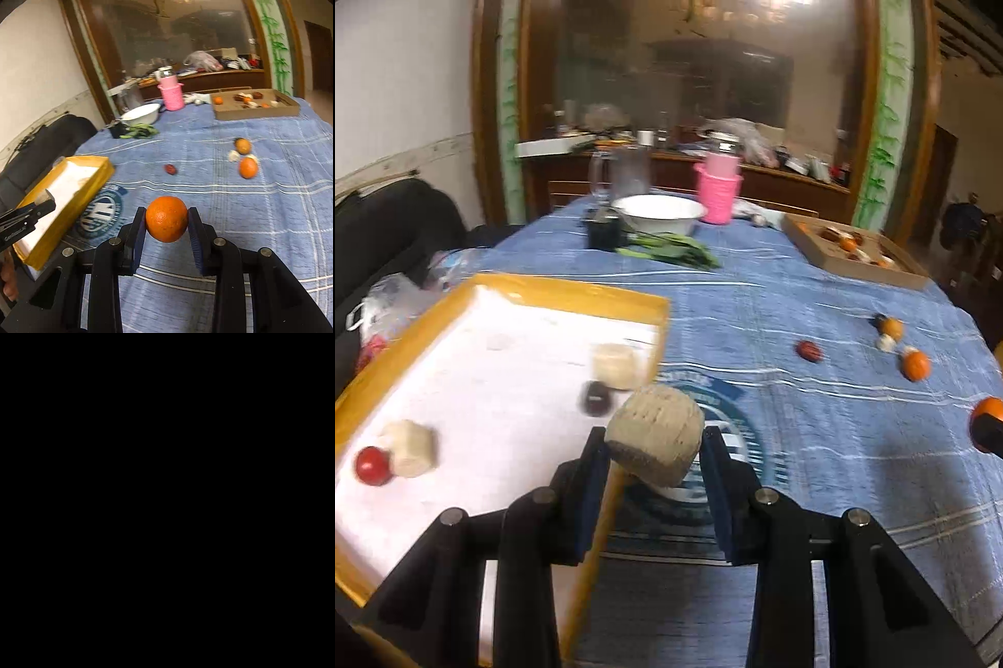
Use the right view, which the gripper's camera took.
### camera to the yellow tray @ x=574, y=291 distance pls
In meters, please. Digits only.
0.313

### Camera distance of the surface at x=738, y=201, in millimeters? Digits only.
684

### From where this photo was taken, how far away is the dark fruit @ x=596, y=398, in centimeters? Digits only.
22.1

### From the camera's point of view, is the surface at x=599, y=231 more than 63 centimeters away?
no

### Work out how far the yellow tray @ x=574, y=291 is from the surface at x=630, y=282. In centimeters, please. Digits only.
9.3

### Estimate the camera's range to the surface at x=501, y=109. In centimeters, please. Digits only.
98.8

